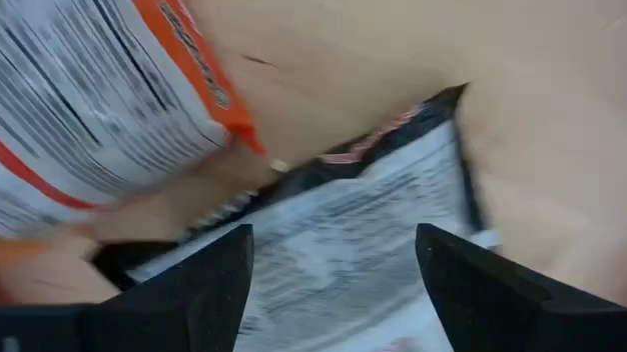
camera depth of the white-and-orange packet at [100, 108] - 9 cm.
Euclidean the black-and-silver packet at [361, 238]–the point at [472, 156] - 6 cm.
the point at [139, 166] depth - 11 cm.
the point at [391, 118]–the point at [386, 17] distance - 4 cm.
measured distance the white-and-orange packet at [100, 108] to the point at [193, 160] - 3 cm.
